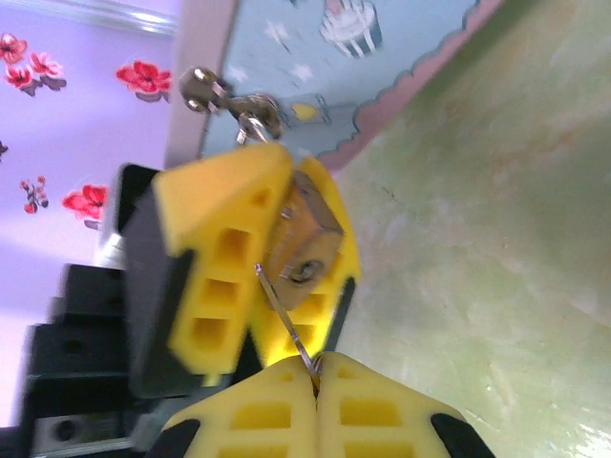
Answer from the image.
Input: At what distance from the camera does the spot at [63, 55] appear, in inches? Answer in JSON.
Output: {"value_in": 27.8}
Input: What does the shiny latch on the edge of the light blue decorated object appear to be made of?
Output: Metal
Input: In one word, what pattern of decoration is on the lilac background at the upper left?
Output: Flowers
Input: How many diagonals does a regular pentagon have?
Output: A regular pentagon has five diagonals.
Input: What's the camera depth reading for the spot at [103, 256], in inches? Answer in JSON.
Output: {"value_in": 6.6}
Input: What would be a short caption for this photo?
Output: Yellow robot grippers handling a padlock
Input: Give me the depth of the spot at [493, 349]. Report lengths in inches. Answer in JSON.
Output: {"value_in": 5.5}
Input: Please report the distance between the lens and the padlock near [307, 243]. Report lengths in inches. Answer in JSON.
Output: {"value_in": 3.4}
